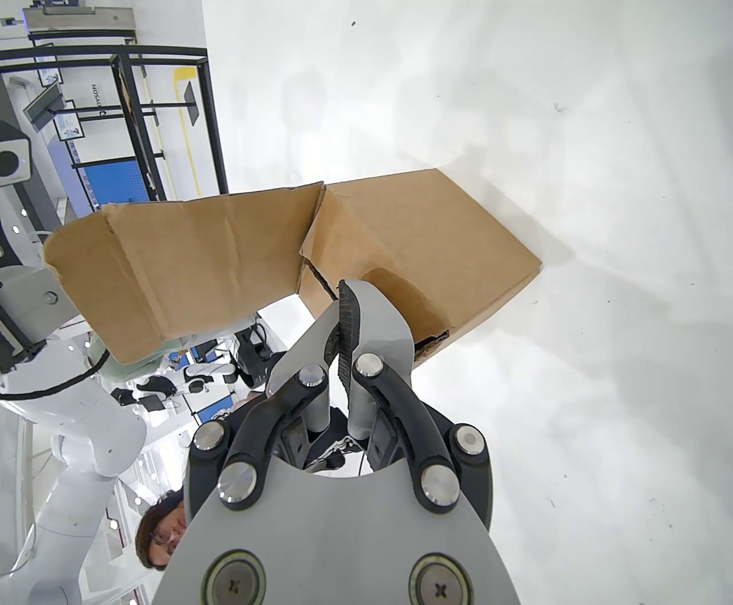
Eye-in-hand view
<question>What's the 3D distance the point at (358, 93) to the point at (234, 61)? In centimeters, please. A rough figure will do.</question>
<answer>21cm</answer>
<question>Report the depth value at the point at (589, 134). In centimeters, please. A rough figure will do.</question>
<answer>10cm</answer>
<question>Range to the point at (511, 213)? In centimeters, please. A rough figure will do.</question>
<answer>13cm</answer>
